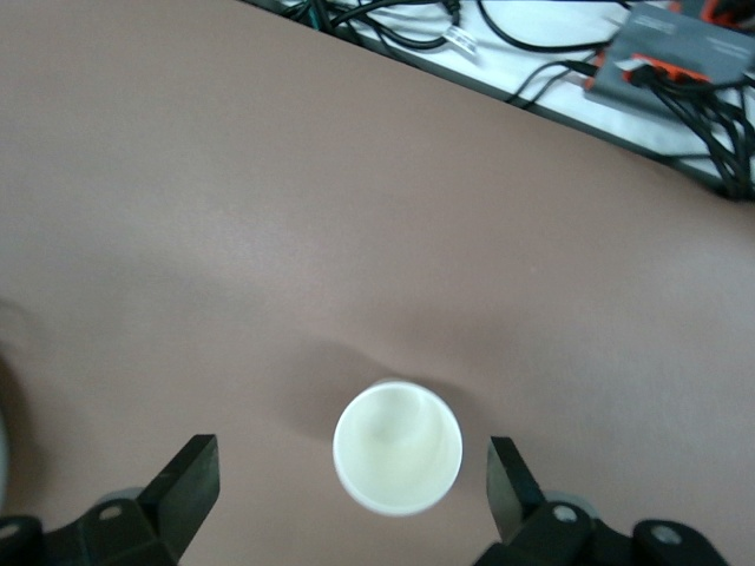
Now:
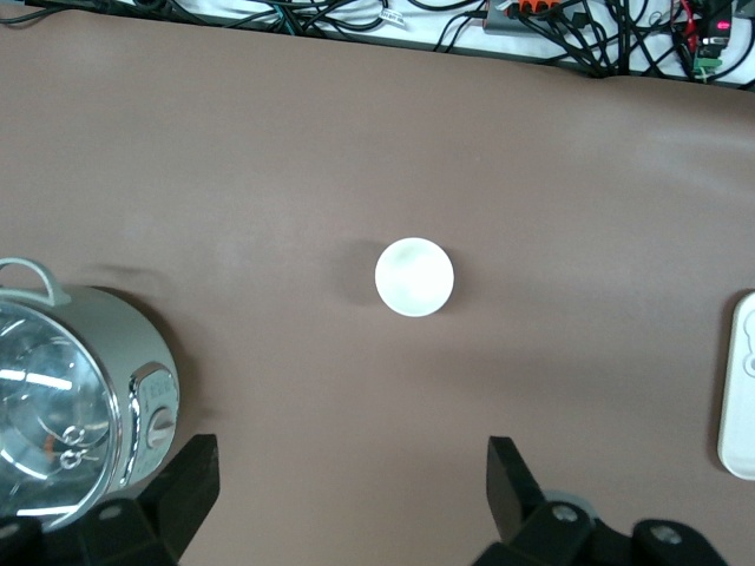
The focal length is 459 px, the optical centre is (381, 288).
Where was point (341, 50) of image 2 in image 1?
[378, 67]
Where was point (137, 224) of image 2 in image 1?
[18, 234]
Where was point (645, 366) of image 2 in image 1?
out of view
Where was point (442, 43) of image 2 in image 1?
[522, 94]
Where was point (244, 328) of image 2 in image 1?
[133, 426]
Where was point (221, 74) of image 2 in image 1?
[199, 56]
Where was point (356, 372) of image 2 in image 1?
[280, 533]
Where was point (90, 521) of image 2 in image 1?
on the gripper
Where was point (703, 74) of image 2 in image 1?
out of view
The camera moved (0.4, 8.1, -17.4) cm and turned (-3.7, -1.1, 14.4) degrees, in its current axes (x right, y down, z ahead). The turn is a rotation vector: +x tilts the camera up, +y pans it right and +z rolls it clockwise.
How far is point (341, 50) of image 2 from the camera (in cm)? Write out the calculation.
Match in image 1: (378, 67)
Lens distortion: small
Corrected for the turn = (378, 67) rotated by (3.7, 1.1, -14.4) degrees = (326, 37)
Shift in x = 326 - 341 = -15 px
Pixels from centre = 326 - 381 = -55 px
Depth = (focal length × move right - pixels from centre × move ahead) / shift = (459 × 0.4 - (-55) × (-17.4)) / (-15) = (183.6 - 957) / (-15) = -773.4 / (-15) = 51.6 cm
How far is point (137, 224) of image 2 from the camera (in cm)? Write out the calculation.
Match in image 1: (18, 234)
Lens distortion: small
Corrected for the turn = (18, 234) rotated by (3.7, 1.1, -14.4) degrees = (25, 295)
Shift in x = 25 - 137 = -112 px
Pixels from centre = 25 - 381 = -356 px
Depth = (focal length × move right - pixels from centre × move ahead) / shift = (459 × 0.4 - (-356) × (-17.4)) / (-112) = (183.6 - 6194.4) / (-112) = -6010.8 / (-112) = 53.7 cm
